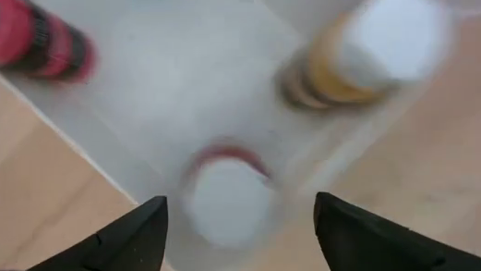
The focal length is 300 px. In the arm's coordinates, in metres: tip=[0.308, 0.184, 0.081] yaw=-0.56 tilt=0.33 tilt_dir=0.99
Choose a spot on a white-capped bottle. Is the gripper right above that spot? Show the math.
White-capped bottle: at (228, 200)
Spot straight below the gripper: (235, 195)
Error right in the image ~ -0.003 m
Error up in the image ~ -0.003 m
Image right, in the arm's axes = (cos(yaw), sin(yaw)) = (cos(-0.56), sin(-0.56)) = (0.847, -0.531)
Image up, in the arm's axes = (-sin(yaw), cos(yaw)) = (0.531, 0.847)
Move = error right * image right + error up * image up = -0.003 * (0.847, -0.531) + (-0.003) * (0.531, 0.847) = (-0.004, -0.001) m
Target = tip + move = (0.308, 0.184) + (-0.004, -0.001) = (0.304, 0.183) m
Distance to move = sqrt((-0.004)**2 + (-0.001)**2) = 0.004 m
Lined up (within 0.02 m)? 0.004 < 0.02, so yes
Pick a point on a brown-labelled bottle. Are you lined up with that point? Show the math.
Brown-labelled bottle: at (367, 61)
Spot straight below the gripper: (235, 195)
Error right in the image ~ 0.037 m
Error up in the image ~ 0.046 m
Image right, in the arm's axes = (cos(yaw), sin(yaw)) = (cos(-0.56), sin(-0.56)) = (0.847, -0.531)
Image up, in the arm's axes = (-sin(yaw), cos(yaw)) = (0.531, 0.847)
Move = error right * image right + error up * image up = 0.037 * (0.847, -0.531) + 0.046 * (0.531, 0.847) = (0.056, 0.019) m
Target = tip + move = (0.308, 0.184) + (0.056, 0.019) = (0.364, 0.203) m
Distance to move = sqrt(0.056**2 + 0.019**2) = 0.059 m
Lined up (within 0.02 m)? 0.059 >= 0.02, so no
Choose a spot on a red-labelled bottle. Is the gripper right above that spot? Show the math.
Red-labelled bottle: at (2, 24)
Spot straight below the gripper: (235, 195)
Error right in the image ~ -0.090 m
Error up in the image ~ 0.069 m
Image right, in the arm's axes = (cos(yaw), sin(yaw)) = (cos(-0.56), sin(-0.56)) = (0.847, -0.531)
Image up, in the arm's axes = (-sin(yaw), cos(yaw)) = (0.531, 0.847)
Move = error right * image right + error up * image up = -0.090 * (0.847, -0.531) + 0.069 * (0.531, 0.847) = (-0.040, 0.106) m
Target = tip + move = (0.308, 0.184) + (-0.040, 0.106) = (0.268, 0.290) m
Distance to move = sqrt((-0.040)**2 + 0.106**2) = 0.113 m
Lined up (within 0.02 m)? 0.113 >= 0.02, so no
